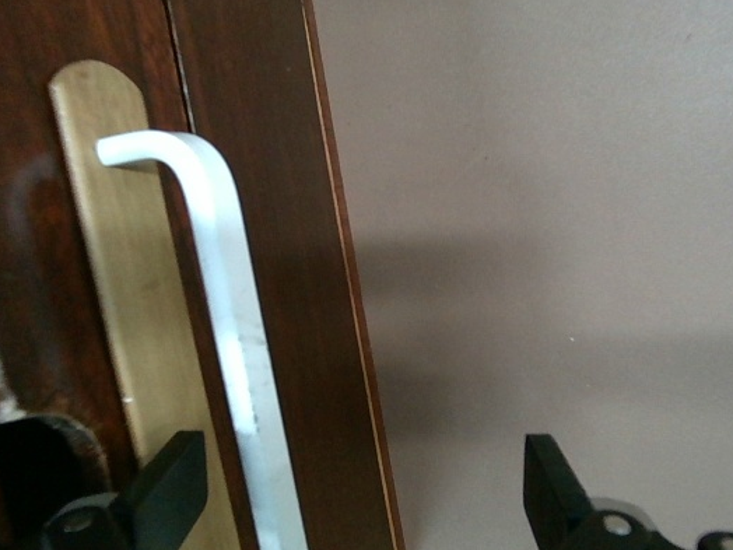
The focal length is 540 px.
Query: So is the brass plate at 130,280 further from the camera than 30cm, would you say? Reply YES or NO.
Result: NO.
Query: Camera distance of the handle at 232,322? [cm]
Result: 14.1cm.
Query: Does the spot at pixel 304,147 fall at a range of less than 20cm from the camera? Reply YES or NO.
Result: NO.
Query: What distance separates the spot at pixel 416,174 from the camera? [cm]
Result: 27.6cm.
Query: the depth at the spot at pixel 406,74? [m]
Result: 0.267m.
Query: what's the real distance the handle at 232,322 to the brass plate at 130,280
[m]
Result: 0.032m.
